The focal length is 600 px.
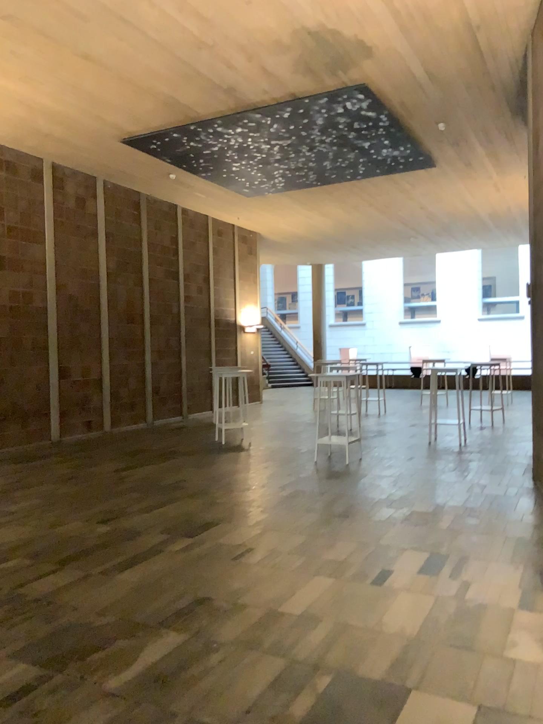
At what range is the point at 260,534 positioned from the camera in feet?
15.9

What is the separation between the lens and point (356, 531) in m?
4.86

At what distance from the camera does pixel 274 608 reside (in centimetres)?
354

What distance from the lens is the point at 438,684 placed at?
2713 mm

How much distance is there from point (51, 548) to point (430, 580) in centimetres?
277

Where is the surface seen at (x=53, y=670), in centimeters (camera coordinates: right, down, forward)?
(-105, 149, 289)

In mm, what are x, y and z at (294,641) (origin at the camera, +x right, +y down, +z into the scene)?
(112, 1467, 3127)

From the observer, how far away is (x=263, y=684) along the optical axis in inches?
107

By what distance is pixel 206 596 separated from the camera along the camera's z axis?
371 centimetres

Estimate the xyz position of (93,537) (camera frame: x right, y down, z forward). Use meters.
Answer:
(-1.43, 1.41, 4.79)

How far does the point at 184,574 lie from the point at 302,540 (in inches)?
41.1

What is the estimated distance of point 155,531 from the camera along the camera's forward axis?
494cm

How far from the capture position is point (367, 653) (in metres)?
3.00

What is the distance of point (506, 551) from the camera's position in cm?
436

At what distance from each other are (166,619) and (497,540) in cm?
258
